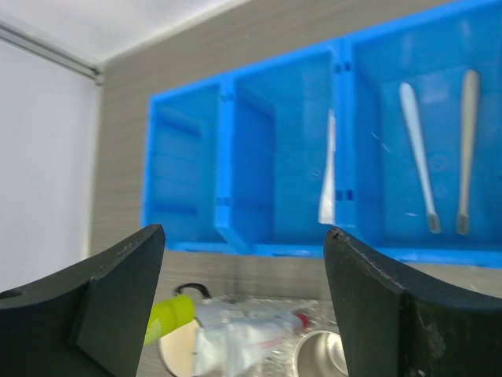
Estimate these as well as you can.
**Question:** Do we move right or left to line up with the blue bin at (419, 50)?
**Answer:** right

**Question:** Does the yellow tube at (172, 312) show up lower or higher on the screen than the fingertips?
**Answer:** lower

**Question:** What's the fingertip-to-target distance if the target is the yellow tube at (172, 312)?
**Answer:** 7.7 inches

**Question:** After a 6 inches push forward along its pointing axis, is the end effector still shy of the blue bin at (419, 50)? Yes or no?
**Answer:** yes

